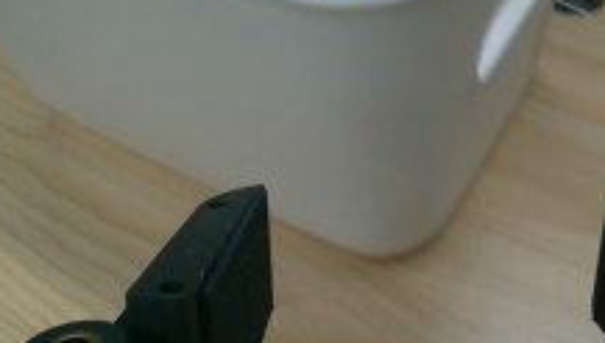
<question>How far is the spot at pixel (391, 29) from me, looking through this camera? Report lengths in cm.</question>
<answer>About 15.1 centimeters.</answer>
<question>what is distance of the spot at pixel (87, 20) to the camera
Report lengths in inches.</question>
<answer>Its depth is about 8.8 inches.</answer>
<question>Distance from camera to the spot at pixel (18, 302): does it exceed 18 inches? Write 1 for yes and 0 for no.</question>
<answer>0</answer>
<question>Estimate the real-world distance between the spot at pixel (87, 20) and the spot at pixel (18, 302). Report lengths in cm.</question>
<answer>It's about 14.1 centimeters.</answer>
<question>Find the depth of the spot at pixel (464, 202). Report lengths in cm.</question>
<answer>Roughly 28.0 centimeters.</answer>
